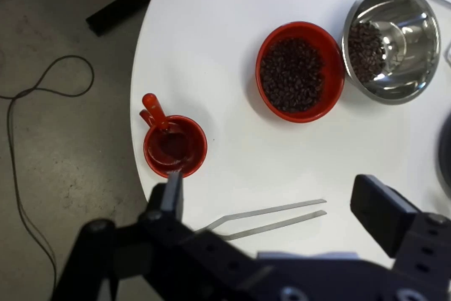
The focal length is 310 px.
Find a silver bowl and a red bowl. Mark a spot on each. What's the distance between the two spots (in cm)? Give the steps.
Silver bowl: pixel (419, 60), depth ≈ 54.8 cm
Red bowl: pixel (333, 79), depth ≈ 52.5 cm
Difference in the image plane ≈ 16.7 cm
Depth difference = 54.8 − 52.5 = 2.3 cm
Total distance = √(difference in the image plane² + depth difference²) = √(16.7² + 2.3²) = 16.9 cm
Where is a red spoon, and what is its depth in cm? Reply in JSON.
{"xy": [155, 109], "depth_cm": 35.6}
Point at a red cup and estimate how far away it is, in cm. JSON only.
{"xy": [201, 142], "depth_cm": 46.3}
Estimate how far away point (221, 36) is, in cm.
51.9
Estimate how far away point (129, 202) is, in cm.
125.0
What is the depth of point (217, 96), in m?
0.527
